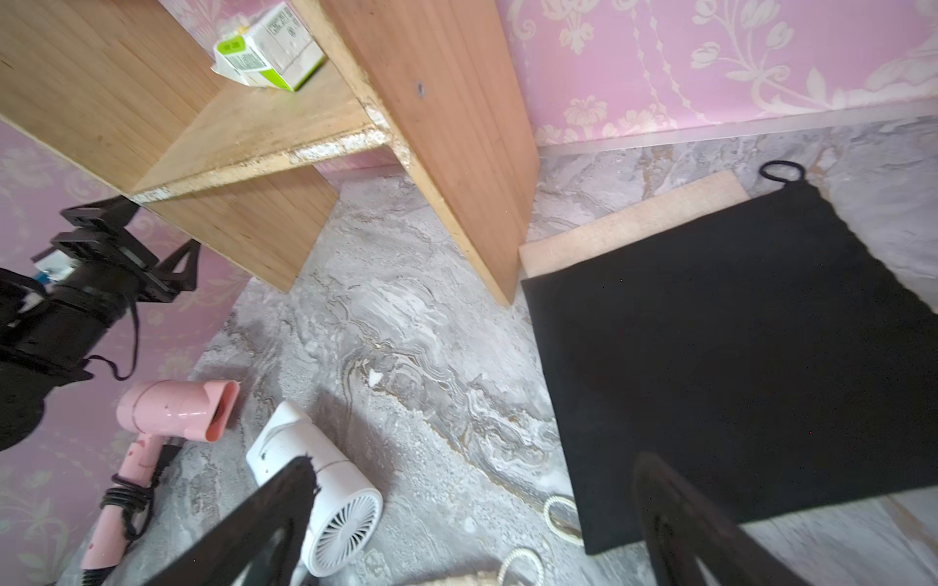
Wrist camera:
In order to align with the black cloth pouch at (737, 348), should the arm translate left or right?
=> right
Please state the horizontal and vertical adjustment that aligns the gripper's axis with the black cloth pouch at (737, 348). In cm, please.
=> right by 18.8, down by 5.2
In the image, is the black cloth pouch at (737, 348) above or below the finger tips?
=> above
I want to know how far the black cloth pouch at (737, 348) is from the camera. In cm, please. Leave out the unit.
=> 23.2
